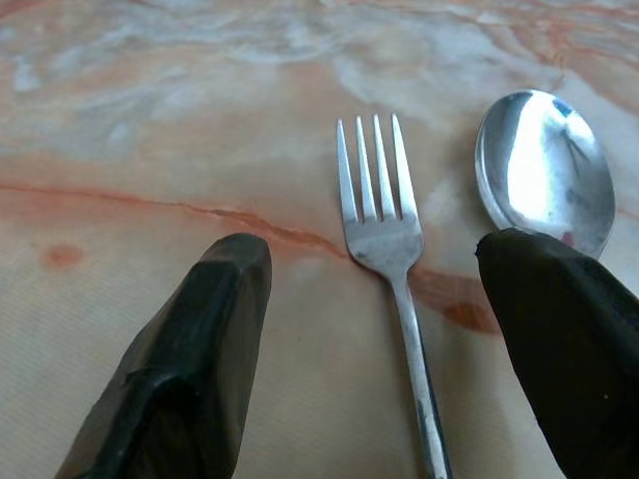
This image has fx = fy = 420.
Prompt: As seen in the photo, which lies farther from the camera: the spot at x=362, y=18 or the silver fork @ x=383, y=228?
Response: spot at x=362, y=18

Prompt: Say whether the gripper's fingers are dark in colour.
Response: Yes, the gripper's fingers are dark.

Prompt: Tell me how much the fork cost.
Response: Can't tell from the photo.

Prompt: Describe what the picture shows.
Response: A metal fork and a shiny spoon lie on a marble-patterned surface in peach, white and grey, with two dark gripper fingers in the foreground.

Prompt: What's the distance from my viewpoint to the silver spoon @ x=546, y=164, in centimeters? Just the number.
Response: 11.9

